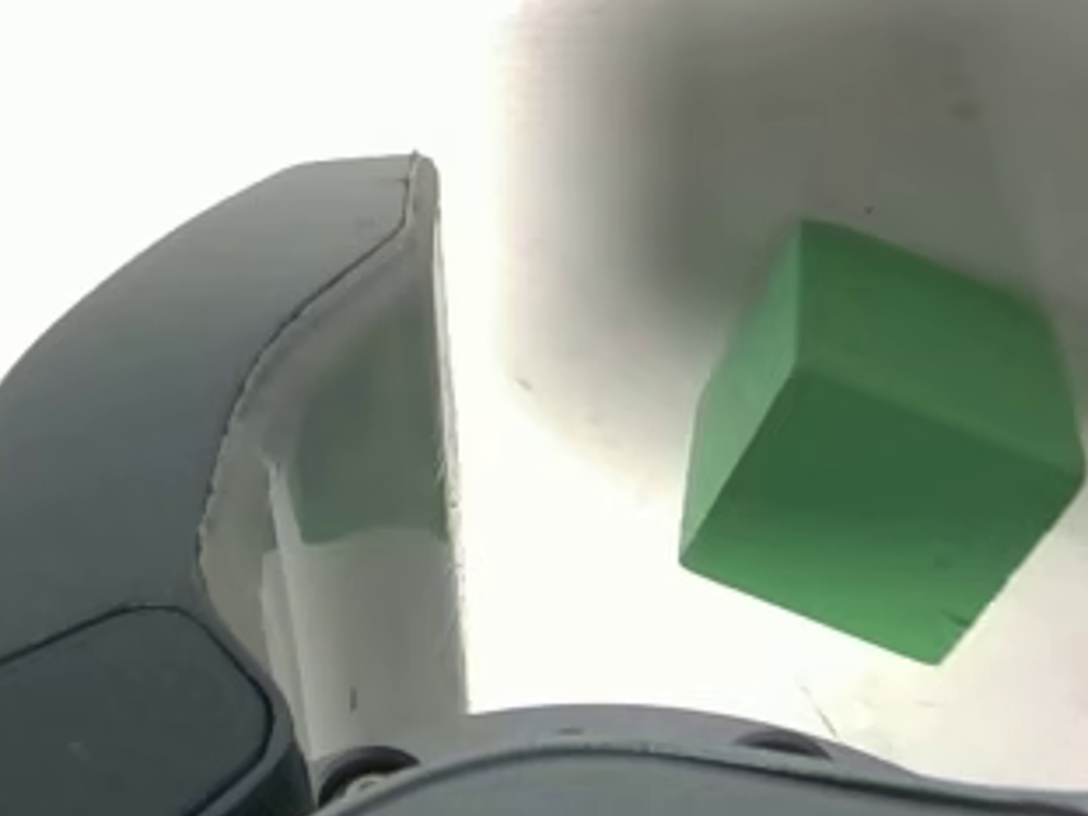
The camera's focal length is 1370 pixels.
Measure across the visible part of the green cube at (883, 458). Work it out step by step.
True span ≈ 5.4 cm
Edge pixels: (819, 621), (957, 273)
Span in the image = √((957 - 819)² + (621 - 273)²) = 374 px
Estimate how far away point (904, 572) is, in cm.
18.5
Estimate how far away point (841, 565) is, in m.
0.19
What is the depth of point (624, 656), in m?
0.26
